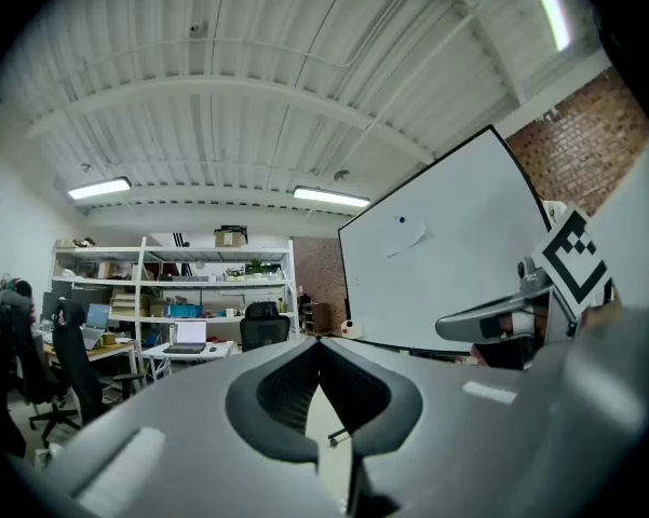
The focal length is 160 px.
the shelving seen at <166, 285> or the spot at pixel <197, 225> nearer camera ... shelving seen at <166, 285>
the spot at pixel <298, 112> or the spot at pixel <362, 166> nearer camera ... spot at pixel <298, 112>
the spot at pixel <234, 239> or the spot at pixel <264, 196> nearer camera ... spot at pixel <234, 239>
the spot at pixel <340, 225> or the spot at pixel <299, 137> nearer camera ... spot at pixel <299, 137>
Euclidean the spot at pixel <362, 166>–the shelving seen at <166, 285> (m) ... 3.0
